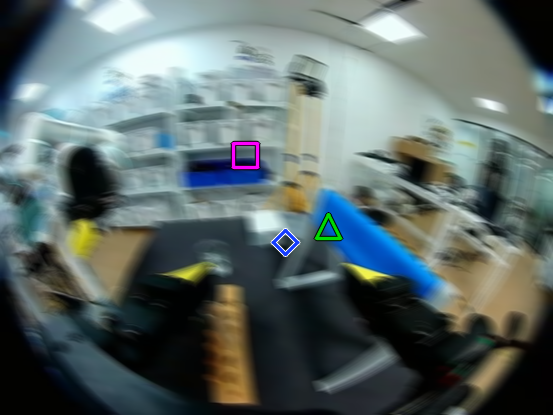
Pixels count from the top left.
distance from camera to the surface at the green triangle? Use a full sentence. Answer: The surface at the green triangle sits 12.1in from the camera.
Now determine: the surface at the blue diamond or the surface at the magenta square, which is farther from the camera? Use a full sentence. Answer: Comparing how far the surface at the blue diamond and the surface at the magenta square are from the camera, the farther is the surface at the magenta square.
